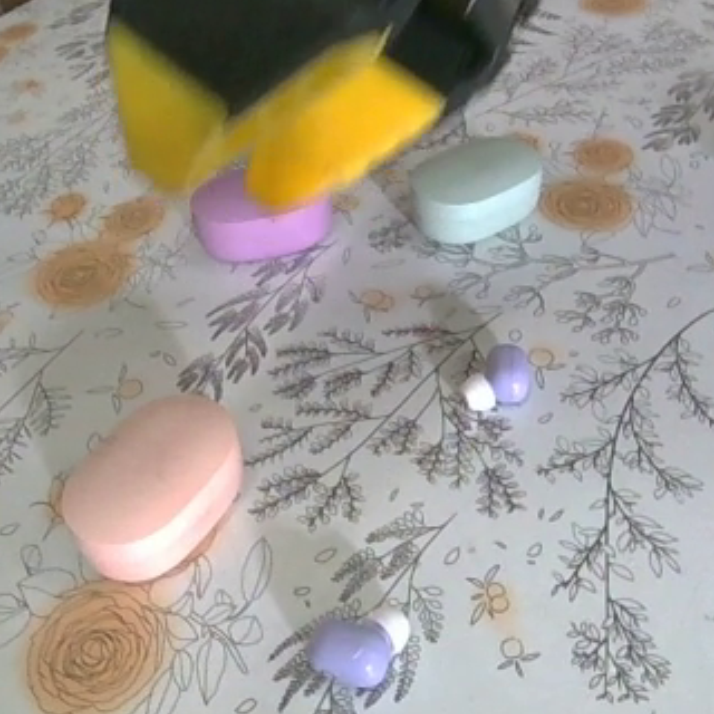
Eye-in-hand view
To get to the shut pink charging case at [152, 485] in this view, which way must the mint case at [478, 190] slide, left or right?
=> Left
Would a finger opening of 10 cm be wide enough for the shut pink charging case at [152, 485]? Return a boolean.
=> True
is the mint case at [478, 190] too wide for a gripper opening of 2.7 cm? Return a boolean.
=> True
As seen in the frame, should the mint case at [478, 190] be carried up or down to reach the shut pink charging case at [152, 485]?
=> Down
